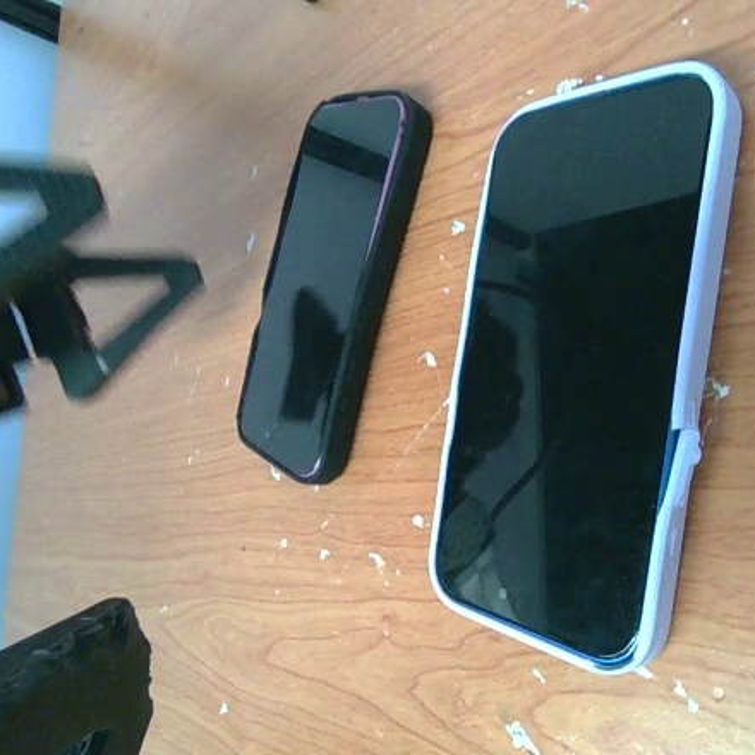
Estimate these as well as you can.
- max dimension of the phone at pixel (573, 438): 150 millimeters
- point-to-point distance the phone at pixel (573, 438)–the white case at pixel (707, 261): 54 millimeters
